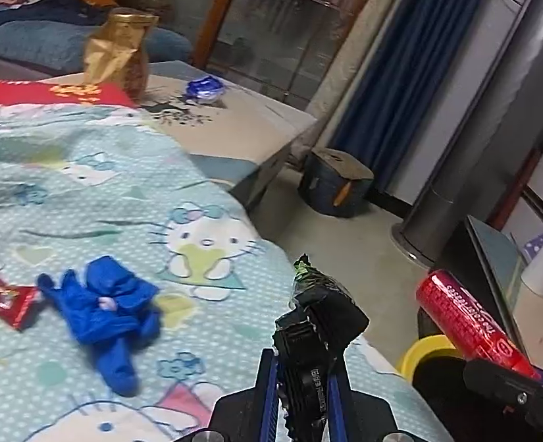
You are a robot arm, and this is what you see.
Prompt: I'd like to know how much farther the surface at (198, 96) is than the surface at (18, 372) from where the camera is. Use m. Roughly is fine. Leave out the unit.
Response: 1.05

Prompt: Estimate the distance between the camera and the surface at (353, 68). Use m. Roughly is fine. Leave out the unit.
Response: 1.91

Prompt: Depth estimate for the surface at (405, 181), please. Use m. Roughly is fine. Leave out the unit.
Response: 2.17

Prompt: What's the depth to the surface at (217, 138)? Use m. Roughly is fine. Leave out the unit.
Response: 1.02

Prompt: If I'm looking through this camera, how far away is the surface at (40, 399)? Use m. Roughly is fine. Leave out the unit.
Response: 0.17

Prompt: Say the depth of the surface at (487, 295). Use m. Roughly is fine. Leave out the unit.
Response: 0.91

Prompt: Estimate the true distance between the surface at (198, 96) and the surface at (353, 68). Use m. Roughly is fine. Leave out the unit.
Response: 1.00

